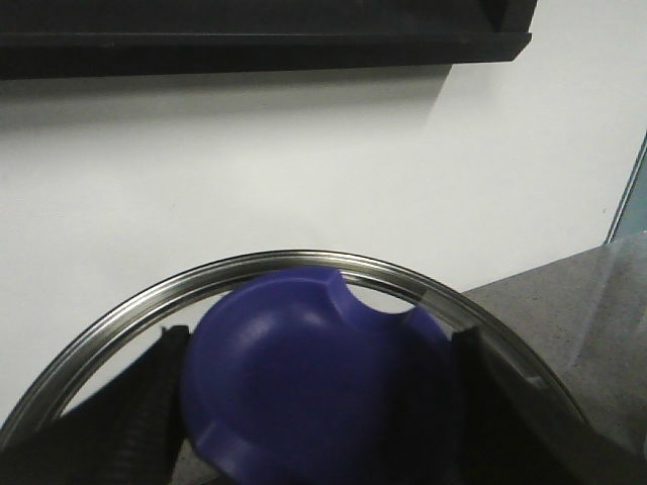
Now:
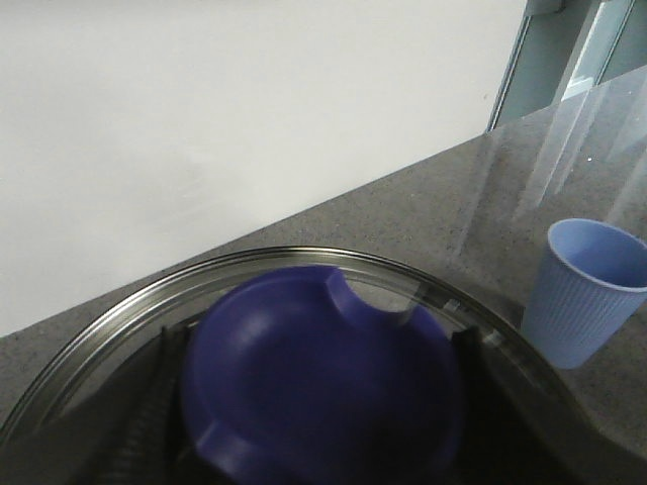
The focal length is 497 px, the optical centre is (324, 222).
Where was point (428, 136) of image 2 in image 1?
[544, 245]
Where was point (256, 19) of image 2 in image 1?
[399, 149]
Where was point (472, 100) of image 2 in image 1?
[590, 214]
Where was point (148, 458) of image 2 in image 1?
on the gripper
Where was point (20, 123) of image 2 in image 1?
[225, 225]
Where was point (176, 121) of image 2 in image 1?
[329, 226]
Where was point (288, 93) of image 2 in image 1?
[419, 205]
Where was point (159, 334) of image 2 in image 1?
on the gripper
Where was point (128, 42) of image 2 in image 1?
[305, 169]
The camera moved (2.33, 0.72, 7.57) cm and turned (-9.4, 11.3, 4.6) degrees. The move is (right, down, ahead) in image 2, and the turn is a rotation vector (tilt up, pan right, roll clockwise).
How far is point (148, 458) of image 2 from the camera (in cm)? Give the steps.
In image 1: it moves with the camera, so can't triangulate
Estimated depth ≈ 10.0 cm
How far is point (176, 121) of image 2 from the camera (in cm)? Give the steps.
In image 1: (329, 226)
Lens distortion: small
Without the rotation = (329, 226) rotated by (9.4, -11.3, -4.6) degrees = (226, 147)
Disparity in x = 226 − 176 = 50 px
Pixels from centre = 226 − 324 = -98 px
Depth = (focal length × move right − pixels from centre × move ahead) / disparity = (497 × 2.33 − (-98) × 7.57) / 50 = (1158.01 − (-741.86)) / 50 = 1899.87 / 50 = 38.0 cm
